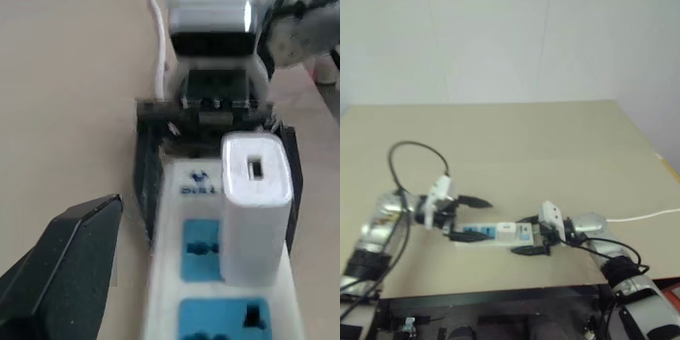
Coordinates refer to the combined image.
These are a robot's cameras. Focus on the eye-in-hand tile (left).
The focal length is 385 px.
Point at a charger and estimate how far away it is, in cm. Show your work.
Location: (253, 201)
Endpoints: (222, 209), (290, 210)
Size in the image = sqrt((290 - 222)**2 + (210 - 209)**2) = 68 px
Physical size ~ 2.2 cm
Depth = focal length * physical size / size in the image = 385 * 2.2 / 68 = 12.5 cm
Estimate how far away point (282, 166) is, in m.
0.133
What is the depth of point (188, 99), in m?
0.216
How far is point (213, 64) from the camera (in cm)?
21.8
